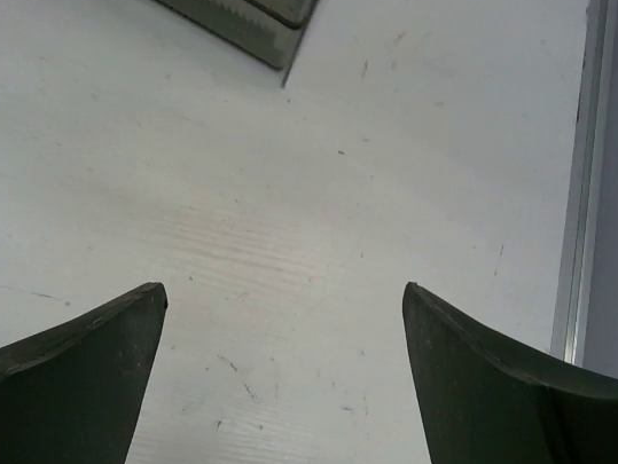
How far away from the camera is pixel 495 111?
0.358m

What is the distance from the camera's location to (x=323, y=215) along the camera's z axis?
1.012 feet

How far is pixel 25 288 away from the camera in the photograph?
0.257 m

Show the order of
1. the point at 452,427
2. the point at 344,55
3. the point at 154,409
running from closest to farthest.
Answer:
the point at 452,427, the point at 154,409, the point at 344,55

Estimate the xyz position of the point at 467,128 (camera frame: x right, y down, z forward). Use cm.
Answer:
(12.2, -7.9, 34.9)

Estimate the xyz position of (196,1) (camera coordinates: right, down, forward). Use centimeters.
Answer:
(-7.1, -14.5, 28.4)

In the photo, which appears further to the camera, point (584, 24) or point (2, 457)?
point (584, 24)

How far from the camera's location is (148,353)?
0.437 ft

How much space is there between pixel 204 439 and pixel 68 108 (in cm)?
22.2

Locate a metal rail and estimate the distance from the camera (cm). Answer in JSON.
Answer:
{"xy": [583, 159], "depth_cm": 37.9}

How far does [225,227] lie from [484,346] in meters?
0.219

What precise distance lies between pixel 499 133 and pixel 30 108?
1.086 ft

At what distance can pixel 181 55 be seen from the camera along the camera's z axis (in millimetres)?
303

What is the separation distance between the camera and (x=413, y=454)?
0.968ft

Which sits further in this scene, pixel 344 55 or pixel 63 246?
pixel 344 55

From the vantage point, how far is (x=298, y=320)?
292 millimetres

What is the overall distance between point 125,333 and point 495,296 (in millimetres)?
284

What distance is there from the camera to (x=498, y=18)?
37.4 centimetres
